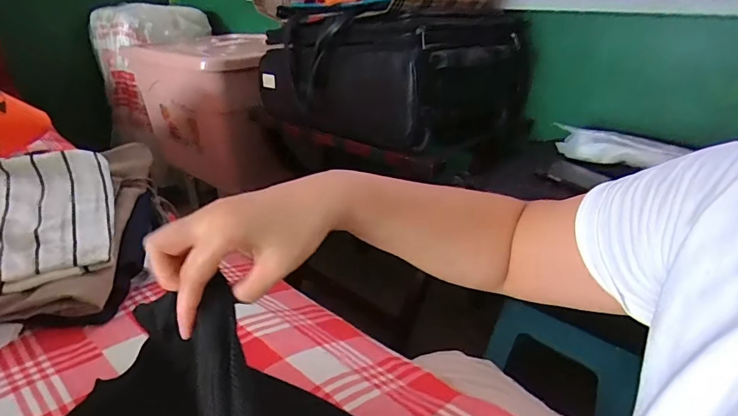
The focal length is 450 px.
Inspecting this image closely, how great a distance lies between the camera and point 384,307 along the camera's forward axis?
3.743 ft

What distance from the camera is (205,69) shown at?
119.8 centimetres

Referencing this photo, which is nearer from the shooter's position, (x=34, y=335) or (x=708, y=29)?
(x=34, y=335)

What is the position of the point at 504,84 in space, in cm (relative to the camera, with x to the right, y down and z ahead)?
(28.3, -25.7, 95.3)

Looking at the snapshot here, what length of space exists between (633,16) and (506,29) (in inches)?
9.05

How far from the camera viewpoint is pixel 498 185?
2.614 ft

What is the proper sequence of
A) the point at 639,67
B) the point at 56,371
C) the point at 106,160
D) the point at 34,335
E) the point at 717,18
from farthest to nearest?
the point at 639,67 > the point at 717,18 > the point at 106,160 > the point at 34,335 > the point at 56,371

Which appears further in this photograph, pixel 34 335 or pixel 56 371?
pixel 34 335

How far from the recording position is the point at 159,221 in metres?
0.721

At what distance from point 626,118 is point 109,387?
977 mm

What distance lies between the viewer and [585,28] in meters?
0.918

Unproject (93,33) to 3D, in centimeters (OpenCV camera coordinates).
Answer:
(-108.3, -68.5, 175.6)

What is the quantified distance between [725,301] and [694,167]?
0.274ft

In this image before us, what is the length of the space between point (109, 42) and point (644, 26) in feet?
5.683

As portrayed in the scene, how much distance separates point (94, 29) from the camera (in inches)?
68.51

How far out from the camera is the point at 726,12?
2.521 feet

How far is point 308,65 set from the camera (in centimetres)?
93.5

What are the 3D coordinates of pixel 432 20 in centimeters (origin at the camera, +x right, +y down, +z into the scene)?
(10.8, -32.3, 78.3)

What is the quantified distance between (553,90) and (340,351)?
2.407ft

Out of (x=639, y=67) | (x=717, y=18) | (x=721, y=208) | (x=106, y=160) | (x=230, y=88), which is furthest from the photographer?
(x=230, y=88)

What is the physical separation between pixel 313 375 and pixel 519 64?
772mm

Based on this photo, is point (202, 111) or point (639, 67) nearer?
point (639, 67)

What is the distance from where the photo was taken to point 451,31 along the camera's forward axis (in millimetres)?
815
